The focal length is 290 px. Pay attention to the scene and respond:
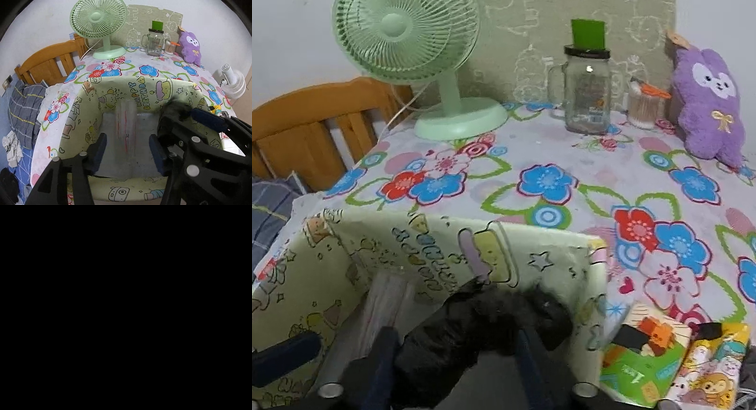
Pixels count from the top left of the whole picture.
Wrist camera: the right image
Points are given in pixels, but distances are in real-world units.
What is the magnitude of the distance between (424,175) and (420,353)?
0.318 metres

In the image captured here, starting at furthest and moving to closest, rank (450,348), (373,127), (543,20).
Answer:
1. (373,127)
2. (543,20)
3. (450,348)

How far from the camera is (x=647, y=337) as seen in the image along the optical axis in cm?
16.8

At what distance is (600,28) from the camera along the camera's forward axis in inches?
14.23

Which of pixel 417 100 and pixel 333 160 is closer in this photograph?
pixel 417 100

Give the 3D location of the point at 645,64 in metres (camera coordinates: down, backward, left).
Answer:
(-0.280, -0.473, -0.282)

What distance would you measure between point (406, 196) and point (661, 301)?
1.021 feet

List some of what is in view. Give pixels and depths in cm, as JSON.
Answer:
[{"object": "green fan", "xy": [412, 39], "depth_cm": 32.9}, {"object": "crumpled black plastic bag", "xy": [477, 339], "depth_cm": 11.8}]

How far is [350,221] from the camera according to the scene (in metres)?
0.176

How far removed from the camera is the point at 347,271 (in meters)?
0.200

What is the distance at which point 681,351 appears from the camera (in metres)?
0.154

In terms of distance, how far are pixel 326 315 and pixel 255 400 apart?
8.8 centimetres

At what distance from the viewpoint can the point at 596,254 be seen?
0.447 feet

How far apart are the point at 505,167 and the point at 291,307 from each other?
302mm

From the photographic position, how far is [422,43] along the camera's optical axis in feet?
1.104

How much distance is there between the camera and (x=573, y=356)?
4.31 inches

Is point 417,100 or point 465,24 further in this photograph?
point 417,100

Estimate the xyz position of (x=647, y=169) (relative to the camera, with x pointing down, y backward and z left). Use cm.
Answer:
(-5.7, -37.1, -20.0)
